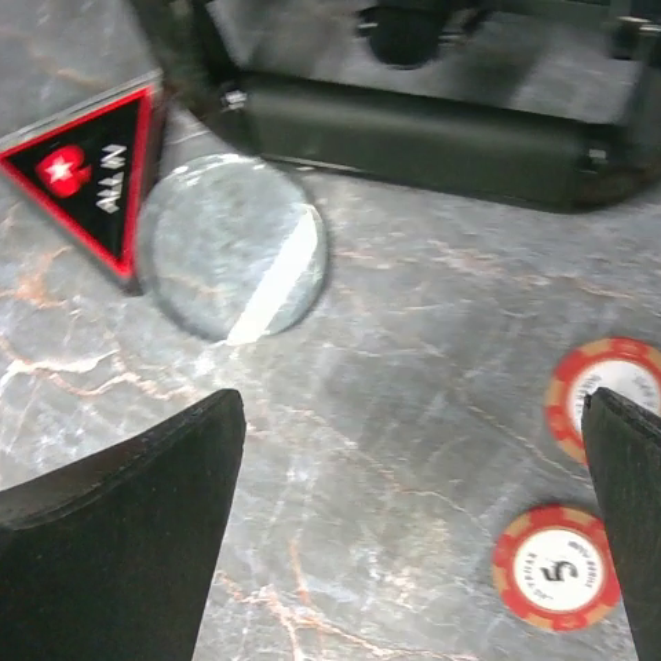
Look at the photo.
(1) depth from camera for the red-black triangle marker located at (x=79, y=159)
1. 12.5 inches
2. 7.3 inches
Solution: 2
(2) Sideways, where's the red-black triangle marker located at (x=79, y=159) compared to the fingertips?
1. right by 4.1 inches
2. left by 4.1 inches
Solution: 2
